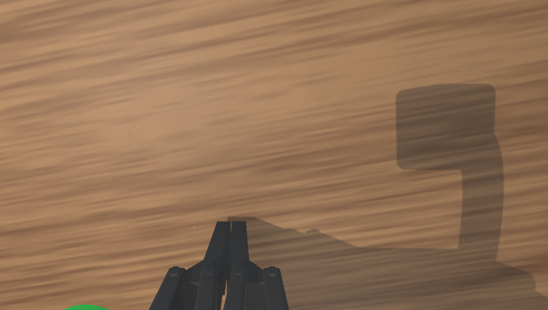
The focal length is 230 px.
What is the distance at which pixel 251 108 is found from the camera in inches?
5.50

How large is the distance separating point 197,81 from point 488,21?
0.566ft

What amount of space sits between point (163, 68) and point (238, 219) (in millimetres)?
109

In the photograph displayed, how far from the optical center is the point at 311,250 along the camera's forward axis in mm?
167

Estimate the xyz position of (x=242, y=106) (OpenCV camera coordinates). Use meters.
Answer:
(-0.021, -0.031, 0.139)

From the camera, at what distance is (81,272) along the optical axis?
15.7cm

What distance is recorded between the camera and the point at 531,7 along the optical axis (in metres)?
0.140

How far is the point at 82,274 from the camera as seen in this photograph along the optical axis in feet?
0.518

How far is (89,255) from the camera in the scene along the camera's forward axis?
15.5 cm

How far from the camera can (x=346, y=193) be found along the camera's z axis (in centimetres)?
15.8

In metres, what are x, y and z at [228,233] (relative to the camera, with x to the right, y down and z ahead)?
(-0.028, 0.045, 0.132)

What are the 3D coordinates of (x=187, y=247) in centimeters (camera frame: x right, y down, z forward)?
(-6.3, 6.6, 15.9)

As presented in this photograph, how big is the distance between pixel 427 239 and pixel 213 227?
0.488 feet

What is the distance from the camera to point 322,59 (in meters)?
0.136

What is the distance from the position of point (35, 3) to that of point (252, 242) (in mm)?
199

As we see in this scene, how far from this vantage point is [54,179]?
14.0cm

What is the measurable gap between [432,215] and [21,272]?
0.297 m

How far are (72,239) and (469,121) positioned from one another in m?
0.277
